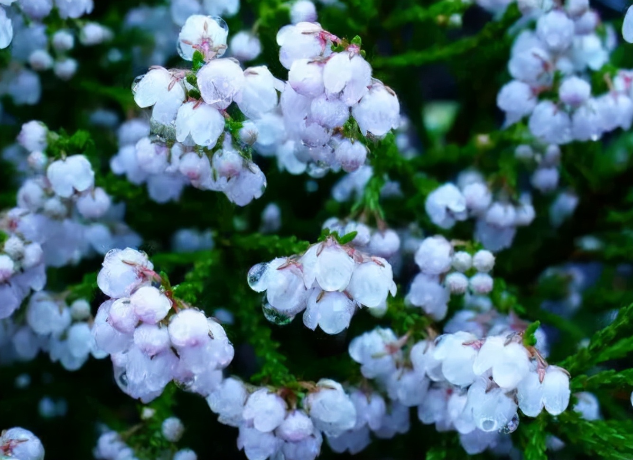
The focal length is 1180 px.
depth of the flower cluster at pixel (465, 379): 8.6 cm
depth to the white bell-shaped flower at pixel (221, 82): 8.2 cm
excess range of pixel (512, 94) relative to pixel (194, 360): 3.0 cm
